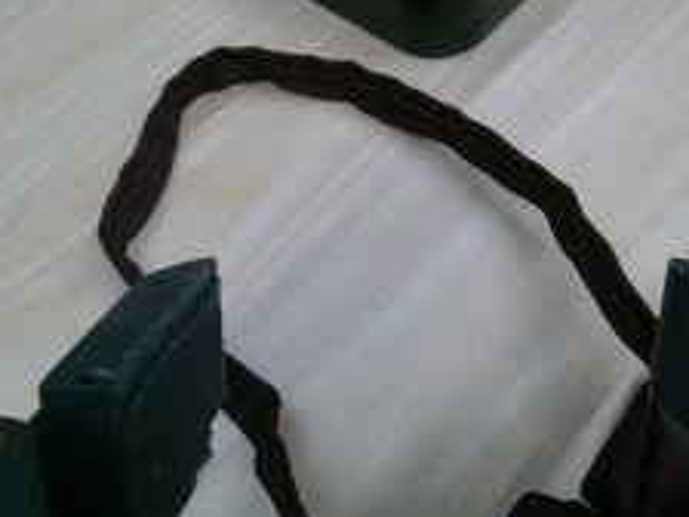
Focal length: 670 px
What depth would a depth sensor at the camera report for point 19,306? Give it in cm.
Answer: The camera is 17.7 centimeters from point 19,306.
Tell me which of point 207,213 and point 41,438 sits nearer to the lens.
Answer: The closer one is point 41,438.
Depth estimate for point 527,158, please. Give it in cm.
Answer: Around 17.7 centimeters.
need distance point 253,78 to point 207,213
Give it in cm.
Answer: roughly 4.8 centimeters
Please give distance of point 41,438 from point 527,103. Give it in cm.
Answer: They're about 16.0 centimeters apart.
